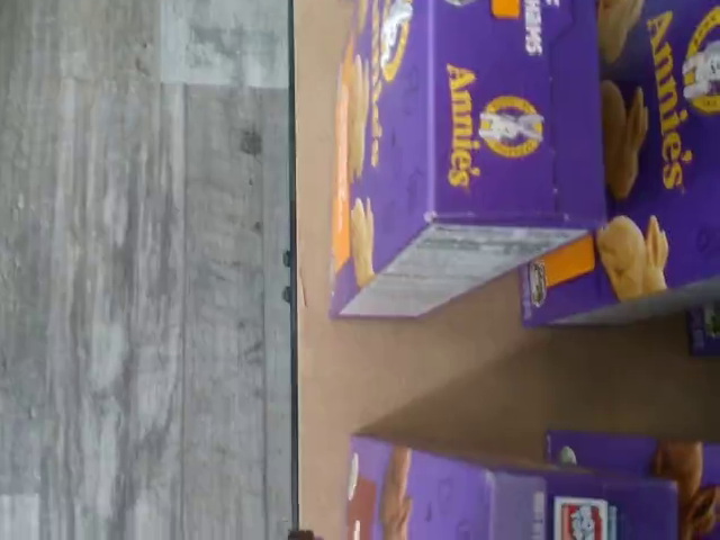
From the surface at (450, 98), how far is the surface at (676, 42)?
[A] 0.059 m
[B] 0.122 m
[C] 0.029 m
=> [B] 0.122 m
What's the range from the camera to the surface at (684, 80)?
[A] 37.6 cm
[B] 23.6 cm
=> [B] 23.6 cm
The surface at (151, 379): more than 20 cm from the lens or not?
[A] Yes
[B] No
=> [A] Yes
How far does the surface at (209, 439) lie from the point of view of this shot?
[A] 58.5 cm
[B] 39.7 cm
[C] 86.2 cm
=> [B] 39.7 cm
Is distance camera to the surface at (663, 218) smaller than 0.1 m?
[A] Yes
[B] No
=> [B] No
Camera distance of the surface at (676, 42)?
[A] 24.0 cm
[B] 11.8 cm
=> [A] 24.0 cm
